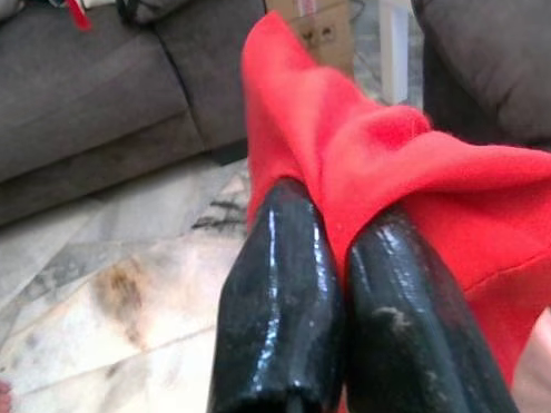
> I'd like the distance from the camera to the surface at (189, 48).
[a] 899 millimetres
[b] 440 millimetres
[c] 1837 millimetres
a
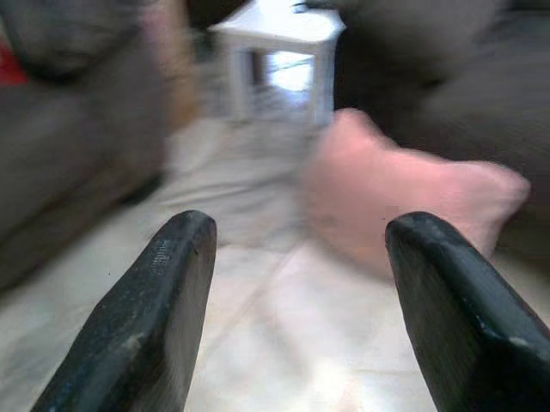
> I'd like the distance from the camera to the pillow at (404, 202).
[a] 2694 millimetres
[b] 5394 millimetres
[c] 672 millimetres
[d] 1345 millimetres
c
